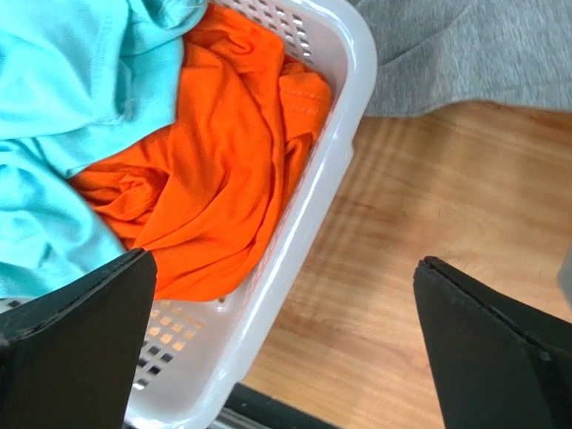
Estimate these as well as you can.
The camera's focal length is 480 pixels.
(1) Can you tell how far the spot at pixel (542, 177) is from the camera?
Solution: roughly 30.6 centimeters
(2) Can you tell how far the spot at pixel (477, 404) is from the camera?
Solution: roughly 10.1 centimeters
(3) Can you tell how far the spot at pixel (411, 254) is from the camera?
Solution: roughly 33.3 centimeters
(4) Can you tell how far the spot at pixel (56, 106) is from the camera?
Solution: roughly 26.2 centimeters
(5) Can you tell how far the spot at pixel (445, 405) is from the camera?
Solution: roughly 12.2 centimeters
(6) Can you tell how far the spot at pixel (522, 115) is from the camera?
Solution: roughly 30.5 centimeters
